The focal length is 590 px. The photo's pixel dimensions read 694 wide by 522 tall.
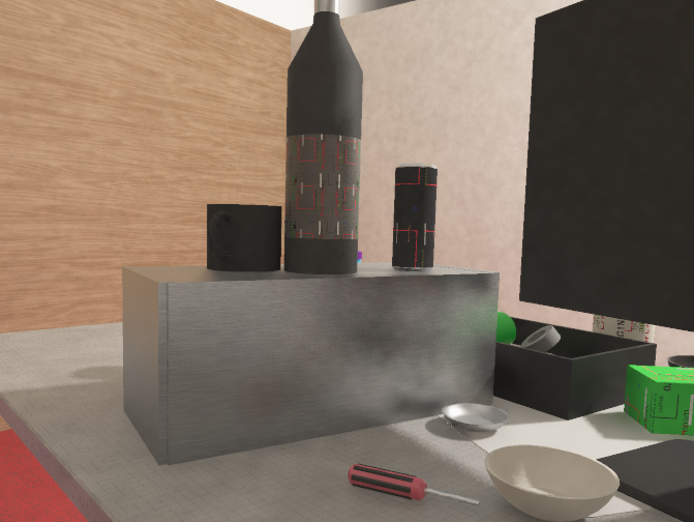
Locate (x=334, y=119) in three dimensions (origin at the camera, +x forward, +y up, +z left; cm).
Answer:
(65.0, 15.6, 1.4)

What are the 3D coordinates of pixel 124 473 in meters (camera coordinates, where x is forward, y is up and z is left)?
(0.527, -0.194, 0.203)

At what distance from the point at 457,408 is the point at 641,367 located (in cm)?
24.3

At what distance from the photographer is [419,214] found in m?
0.726

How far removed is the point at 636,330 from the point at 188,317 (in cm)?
67.1

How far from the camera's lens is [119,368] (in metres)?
0.893

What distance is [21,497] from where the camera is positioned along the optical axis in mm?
2245

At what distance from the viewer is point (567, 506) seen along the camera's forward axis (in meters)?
0.436

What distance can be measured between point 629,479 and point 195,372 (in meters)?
0.410

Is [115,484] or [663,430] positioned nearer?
[115,484]

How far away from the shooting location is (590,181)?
0.640 m

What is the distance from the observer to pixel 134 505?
1.539ft

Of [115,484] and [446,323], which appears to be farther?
[446,323]

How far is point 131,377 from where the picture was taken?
0.650 meters

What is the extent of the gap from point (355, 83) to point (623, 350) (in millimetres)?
487

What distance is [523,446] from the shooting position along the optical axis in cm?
53.4

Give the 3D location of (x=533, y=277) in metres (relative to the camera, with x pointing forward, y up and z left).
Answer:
(0.710, -0.019, -0.225)

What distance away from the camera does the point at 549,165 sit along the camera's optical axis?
0.688 metres

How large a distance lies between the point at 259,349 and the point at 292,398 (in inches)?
2.64

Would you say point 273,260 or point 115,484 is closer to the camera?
point 115,484

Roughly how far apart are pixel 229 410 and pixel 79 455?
0.152 metres
